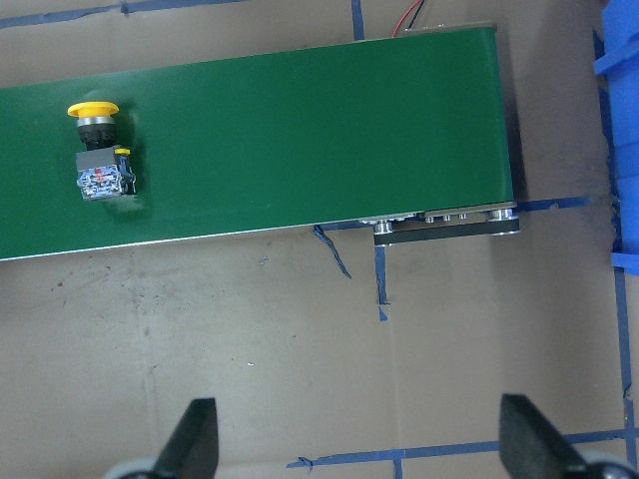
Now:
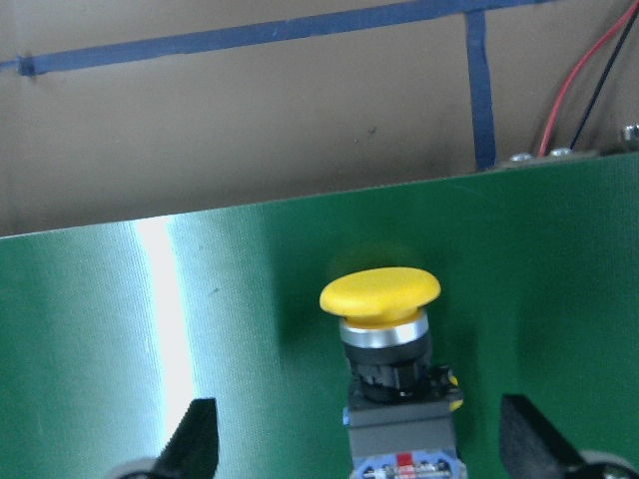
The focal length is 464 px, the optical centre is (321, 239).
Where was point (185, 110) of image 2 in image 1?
[209, 33]
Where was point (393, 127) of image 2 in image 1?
[317, 45]
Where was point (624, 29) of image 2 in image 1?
out of view
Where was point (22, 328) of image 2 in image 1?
[137, 115]
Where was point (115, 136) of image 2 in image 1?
[171, 46]
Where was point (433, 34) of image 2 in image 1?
out of view
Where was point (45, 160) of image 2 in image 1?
[131, 57]
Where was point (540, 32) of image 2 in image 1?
out of view
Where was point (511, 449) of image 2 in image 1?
on the gripper
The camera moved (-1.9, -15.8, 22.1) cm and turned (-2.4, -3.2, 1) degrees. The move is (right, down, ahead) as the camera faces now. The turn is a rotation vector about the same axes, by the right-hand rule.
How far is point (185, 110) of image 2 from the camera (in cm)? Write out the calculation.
Match in image 1: (209, 33)
Lens distortion: small
With the camera's turn undone = (209, 33) rotated by (2.4, 3.2, -1) degrees = (230, 14)
Shift in y = 14 − 110 = -96 px
Pixels from centre = 14 − 239 = -225 px
Depth = (focal length × move down − pixels from centre × move ahead) ÷ shift = (464 × (-15.8) − (-225) × 22.1) ÷ (-96) = (-7331.2 − (-4972.5)) ÷ (-96) = -2358.7 ÷ (-96) = 24.6 cm
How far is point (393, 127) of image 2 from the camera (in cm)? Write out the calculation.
Match in image 1: (317, 45)
Lens distortion: small
With the camera's turn undone = (317, 45) rotated by (2.4, 3.2, -1) degrees = (339, 21)
Shift in y = 21 − 127 = -106 px
Pixels from centre = 21 − 239 = -218 px
Depth = (focal length × move down − pixels from centre × move ahead) ÷ shift = (464 × (-15.8) − (-218) × 22.1) ÷ (-106) = (-7331.2 − (-4817.8)) ÷ (-106) = -2513.4 ÷ (-106) = 23.7 cm
